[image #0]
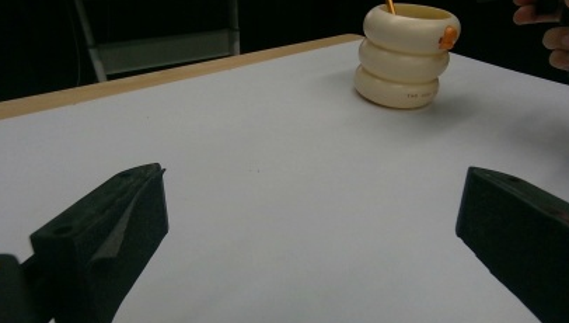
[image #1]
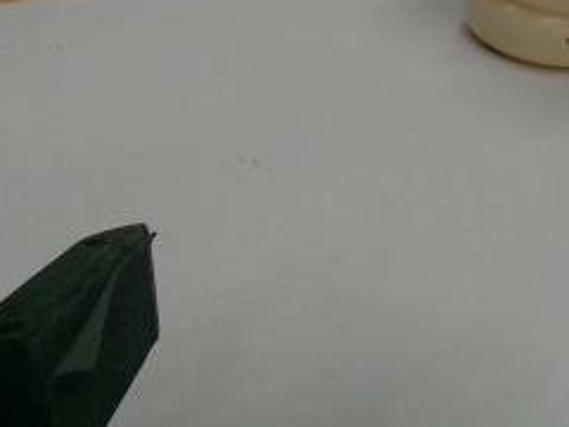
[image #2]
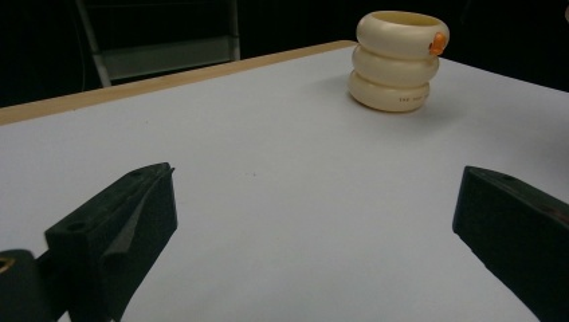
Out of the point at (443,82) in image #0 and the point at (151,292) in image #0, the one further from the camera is the point at (443,82) in image #0.
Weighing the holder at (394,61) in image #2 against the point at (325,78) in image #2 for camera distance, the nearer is the holder at (394,61) in image #2.
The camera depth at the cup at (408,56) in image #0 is 323 millimeters.
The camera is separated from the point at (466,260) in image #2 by 195 millimeters.
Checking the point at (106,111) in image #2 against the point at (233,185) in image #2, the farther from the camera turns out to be the point at (106,111) in image #2.
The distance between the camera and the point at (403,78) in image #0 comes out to 336 millimeters.
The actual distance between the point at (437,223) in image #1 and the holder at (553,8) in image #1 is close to 169 millimeters.
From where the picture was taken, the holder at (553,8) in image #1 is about 282 millimeters away.
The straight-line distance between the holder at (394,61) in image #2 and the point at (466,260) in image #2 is 217 millimeters.
